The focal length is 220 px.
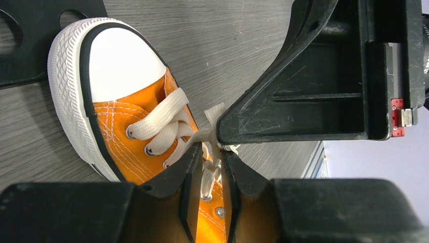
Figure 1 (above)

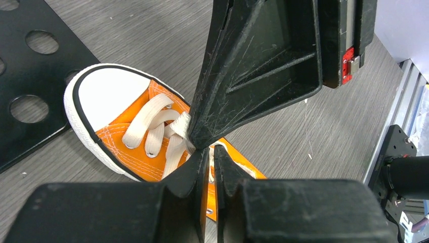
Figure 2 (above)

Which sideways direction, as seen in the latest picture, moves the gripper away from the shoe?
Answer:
Right.
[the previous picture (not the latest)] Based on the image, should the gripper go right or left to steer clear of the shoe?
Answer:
Right.
